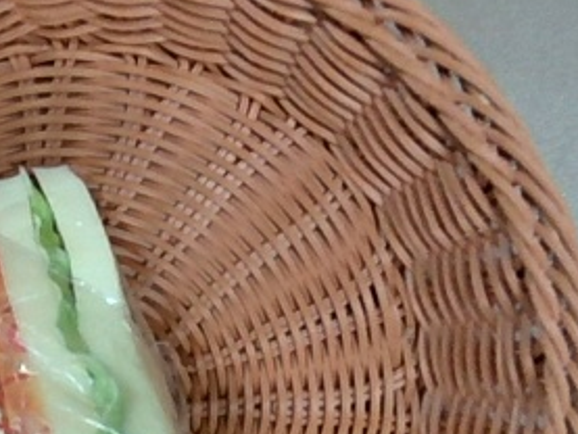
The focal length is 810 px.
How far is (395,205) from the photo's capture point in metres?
0.24

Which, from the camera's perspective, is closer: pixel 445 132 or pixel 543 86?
pixel 445 132

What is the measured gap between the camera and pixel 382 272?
0.25 meters

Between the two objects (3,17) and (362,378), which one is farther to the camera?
(362,378)

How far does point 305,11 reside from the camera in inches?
8.32

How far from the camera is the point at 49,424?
0.17 meters

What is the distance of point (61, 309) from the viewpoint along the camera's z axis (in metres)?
0.19

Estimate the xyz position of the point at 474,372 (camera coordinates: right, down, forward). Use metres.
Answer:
(0.052, 0.044, 0.236)

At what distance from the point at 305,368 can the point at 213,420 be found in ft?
0.11

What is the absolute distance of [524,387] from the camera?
0.731ft

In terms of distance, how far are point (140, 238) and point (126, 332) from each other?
5.9cm

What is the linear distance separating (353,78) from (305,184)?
0.04 metres

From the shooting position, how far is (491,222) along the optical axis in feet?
0.71

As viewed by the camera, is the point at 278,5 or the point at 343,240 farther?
the point at 343,240

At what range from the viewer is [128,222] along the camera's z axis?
245mm

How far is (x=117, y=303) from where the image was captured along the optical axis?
19.6 centimetres

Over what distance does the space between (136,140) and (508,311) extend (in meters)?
0.12

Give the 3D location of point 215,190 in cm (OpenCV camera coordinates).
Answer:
(-2.3, -0.8, 24.6)

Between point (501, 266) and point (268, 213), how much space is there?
6.9 cm

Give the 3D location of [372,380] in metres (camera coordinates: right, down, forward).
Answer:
(0.025, 0.051, 0.254)

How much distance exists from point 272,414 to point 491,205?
9.3 cm
